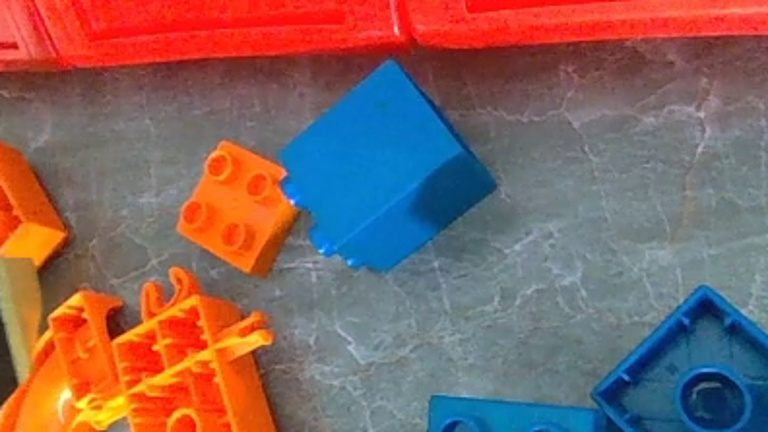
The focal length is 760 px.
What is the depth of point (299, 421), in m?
0.205
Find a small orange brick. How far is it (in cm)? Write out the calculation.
Pixel: (237, 214)
Opposite edges: (217, 256), (266, 159)
Span in pixels = √((266 − 217)² + (256 − 159)²) = 109 px
Real span ≈ 3.2 cm
Depth = focal length × real span ÷ span in pixels = 760 × 3.2 ÷ 109 = 22.3 cm
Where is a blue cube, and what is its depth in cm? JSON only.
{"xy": [706, 378], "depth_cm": 14.7}
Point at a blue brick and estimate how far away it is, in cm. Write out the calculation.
Pixel: (383, 175)
Opposite edges: (313, 228), (445, 121)
Span in pixels = √((445 − 313)² + (228 − 121)²) = 170 px
Real span ≈ 4.0 cm
Depth = focal length × real span ÷ span in pixels = 760 × 4.0 ÷ 170 = 17.9 cm
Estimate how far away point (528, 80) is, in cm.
20.1
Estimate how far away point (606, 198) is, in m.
0.183
